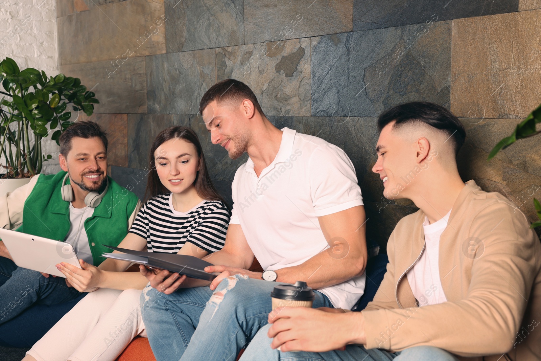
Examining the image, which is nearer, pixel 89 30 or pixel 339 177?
pixel 339 177

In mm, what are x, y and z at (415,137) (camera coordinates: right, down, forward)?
(424, -124, 1336)

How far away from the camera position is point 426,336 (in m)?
0.95

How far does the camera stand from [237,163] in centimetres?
275

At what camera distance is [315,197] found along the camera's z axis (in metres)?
1.61

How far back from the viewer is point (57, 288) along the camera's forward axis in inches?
77.5

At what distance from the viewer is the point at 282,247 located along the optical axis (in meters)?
1.73

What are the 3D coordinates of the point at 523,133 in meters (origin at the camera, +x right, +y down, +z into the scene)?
(0.37, -0.07, 0.67)

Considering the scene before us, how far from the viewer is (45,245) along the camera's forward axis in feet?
5.56

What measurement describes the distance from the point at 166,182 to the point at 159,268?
535 mm

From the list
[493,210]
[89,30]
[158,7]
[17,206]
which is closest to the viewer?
[493,210]

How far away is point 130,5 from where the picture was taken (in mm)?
3332

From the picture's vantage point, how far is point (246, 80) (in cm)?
266

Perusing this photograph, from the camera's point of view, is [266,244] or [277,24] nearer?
[266,244]

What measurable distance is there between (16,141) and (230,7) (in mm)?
1740

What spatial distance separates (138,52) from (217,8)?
0.84 meters

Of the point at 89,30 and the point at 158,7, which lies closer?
the point at 158,7

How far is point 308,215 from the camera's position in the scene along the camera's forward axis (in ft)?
5.44

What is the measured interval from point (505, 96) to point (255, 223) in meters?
1.04

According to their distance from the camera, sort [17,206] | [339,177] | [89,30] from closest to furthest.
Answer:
1. [339,177]
2. [17,206]
3. [89,30]

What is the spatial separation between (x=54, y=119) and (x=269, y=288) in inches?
88.3

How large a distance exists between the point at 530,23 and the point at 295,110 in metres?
1.16

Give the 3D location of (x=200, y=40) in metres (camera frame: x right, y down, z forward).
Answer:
(-0.44, -0.88, 2.90)
